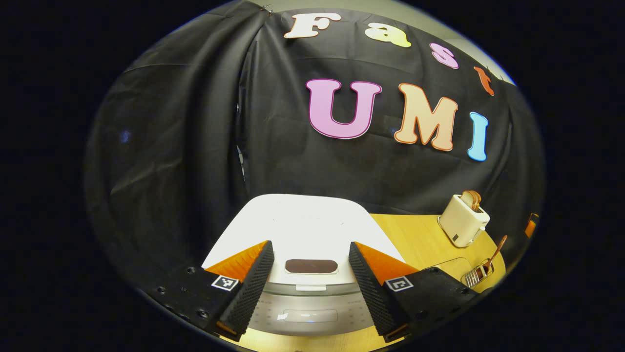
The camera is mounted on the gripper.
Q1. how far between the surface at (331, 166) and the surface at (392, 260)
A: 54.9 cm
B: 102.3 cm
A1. A: 54.9 cm

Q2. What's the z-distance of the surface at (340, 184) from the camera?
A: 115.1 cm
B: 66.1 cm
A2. B: 66.1 cm

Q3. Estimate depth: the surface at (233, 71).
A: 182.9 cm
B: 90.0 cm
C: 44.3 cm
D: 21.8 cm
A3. C: 44.3 cm

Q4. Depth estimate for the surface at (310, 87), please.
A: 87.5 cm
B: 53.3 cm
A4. B: 53.3 cm

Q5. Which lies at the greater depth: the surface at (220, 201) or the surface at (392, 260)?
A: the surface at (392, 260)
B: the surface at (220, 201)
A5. B: the surface at (220, 201)

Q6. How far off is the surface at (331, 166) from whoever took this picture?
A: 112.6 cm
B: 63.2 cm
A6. B: 63.2 cm

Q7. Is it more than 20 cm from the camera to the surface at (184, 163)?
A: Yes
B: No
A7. A: Yes

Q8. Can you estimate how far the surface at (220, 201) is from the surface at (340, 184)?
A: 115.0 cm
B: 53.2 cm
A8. B: 53.2 cm

